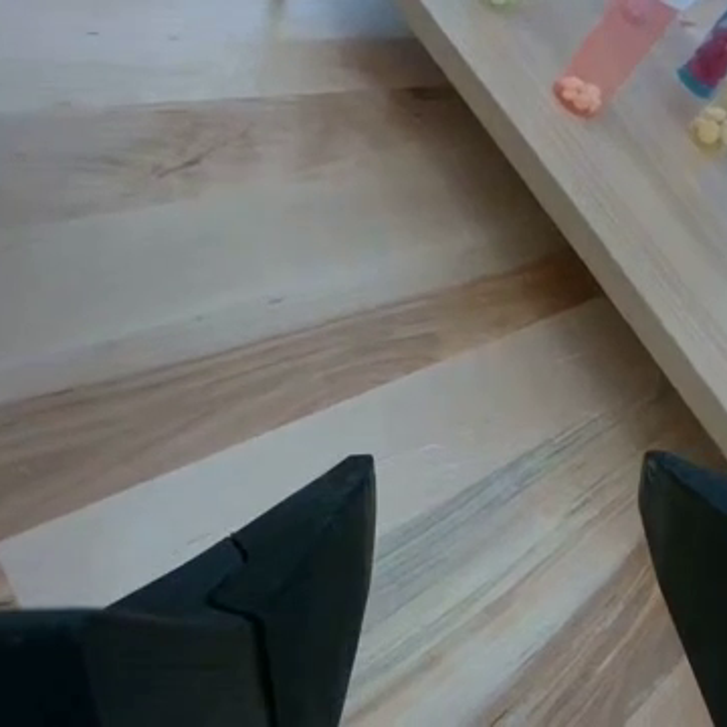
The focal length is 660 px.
Prompt: For the pink bottle, what's the left/right correction for the gripper, in centimetres?
Response: 5.6 right

Prompt: How far forward must the end effector still travel before its fingertips draw even with the pink bottle, in centimetres? Leave out the unit.
Response: 19.3

Prompt: How far should the fingers shift up or down, in the wrist frame, to be in line with the pink bottle, in centimetres?
Response: 9.0 up

